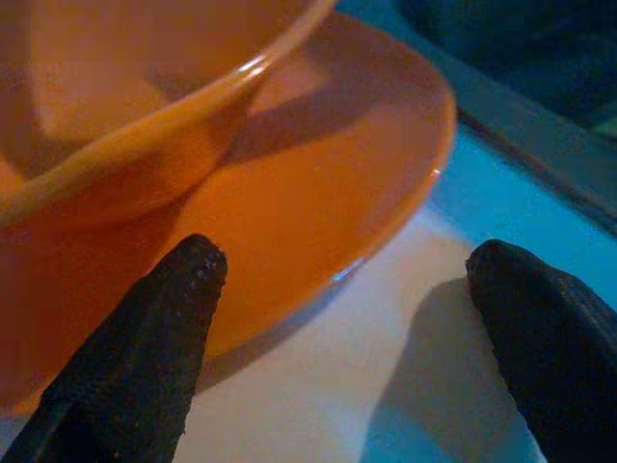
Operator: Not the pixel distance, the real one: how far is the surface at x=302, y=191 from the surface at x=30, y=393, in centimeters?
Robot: Approx. 8.6 centimeters.
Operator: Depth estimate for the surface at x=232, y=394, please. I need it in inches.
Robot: Approx. 3.7 inches.
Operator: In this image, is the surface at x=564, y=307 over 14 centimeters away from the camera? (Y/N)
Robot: N.
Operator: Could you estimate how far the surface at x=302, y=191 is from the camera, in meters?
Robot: Approx. 0.124 meters.
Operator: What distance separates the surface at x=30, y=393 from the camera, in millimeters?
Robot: Approx. 89 millimeters.
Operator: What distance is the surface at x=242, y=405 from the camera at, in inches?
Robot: Approx. 3.7 inches.
